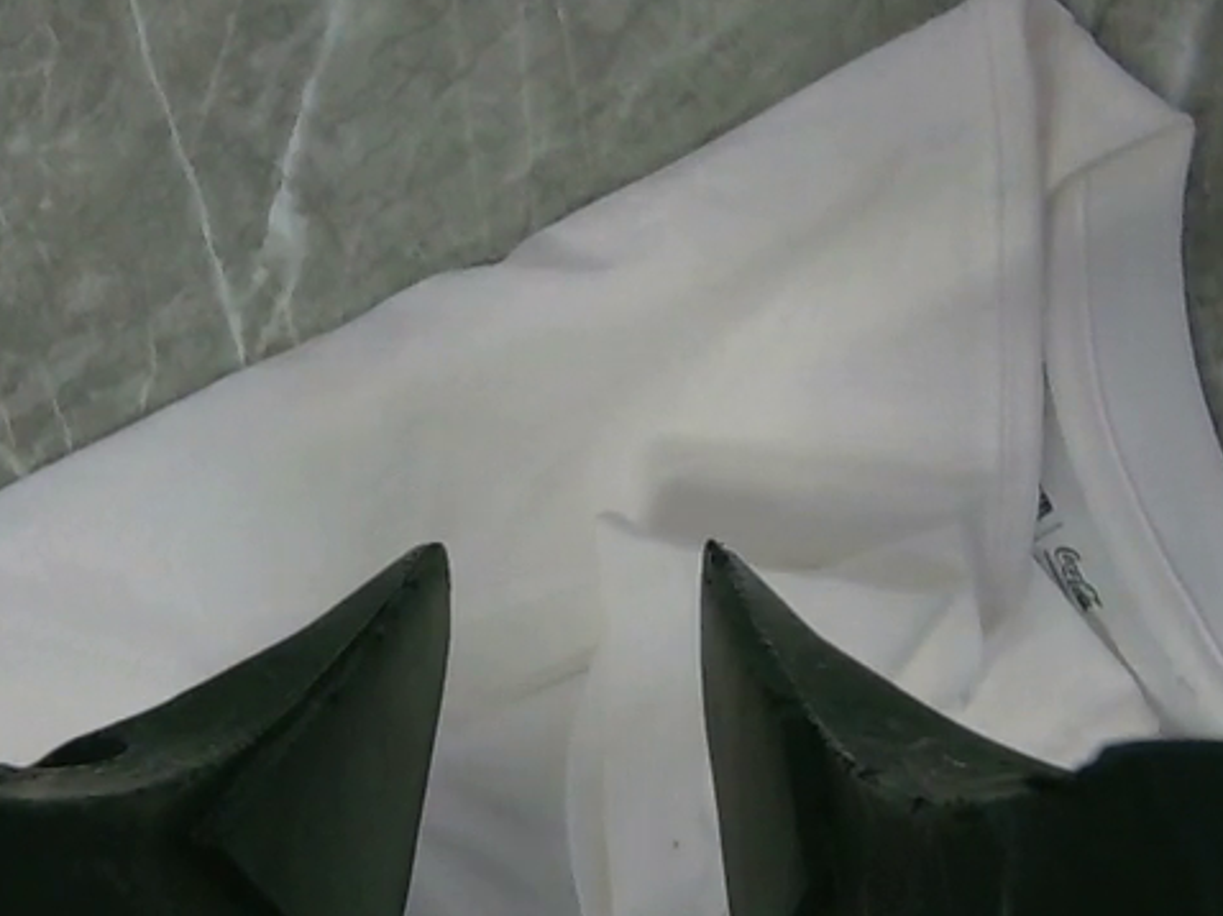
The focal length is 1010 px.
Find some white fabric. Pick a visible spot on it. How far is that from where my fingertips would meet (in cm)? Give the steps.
Where the fingertips would meet: at (570, 570), depth ≈ 14.9 cm
White fabric: at (776, 349), depth ≈ 24.6 cm
Forward = object depth - fingertip depth = 24.6 - 14.9 = 9.7 cm
Right of the fingertips ≈ 4.7 cm
Down from the fingertips ≈ -4.2 cm
Straight-line distance = √(forward² + right² + down²) = √(9.7² + 4.7² + (-4.2)²) = 11.6 cm
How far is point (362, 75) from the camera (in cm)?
26.5
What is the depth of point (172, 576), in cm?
32.6
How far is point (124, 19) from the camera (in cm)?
28.3
